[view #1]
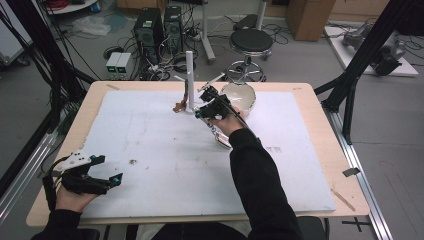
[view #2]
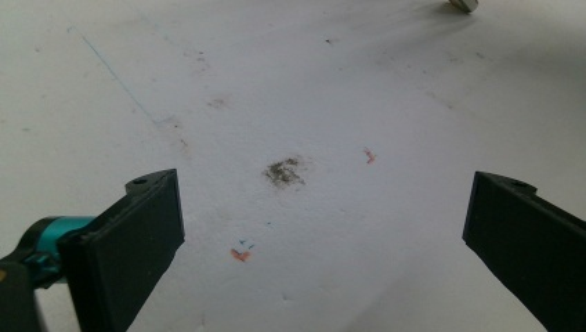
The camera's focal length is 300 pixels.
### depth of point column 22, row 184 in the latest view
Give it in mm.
155 millimeters.

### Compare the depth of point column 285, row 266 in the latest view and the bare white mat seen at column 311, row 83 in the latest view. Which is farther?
The bare white mat seen at column 311, row 83 in the latest view.

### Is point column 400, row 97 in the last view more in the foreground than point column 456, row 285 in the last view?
No.

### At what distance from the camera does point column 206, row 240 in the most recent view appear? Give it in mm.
146 millimeters.

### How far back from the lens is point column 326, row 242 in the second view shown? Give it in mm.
151 millimeters.

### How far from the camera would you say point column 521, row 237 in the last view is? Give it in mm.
75 millimeters.

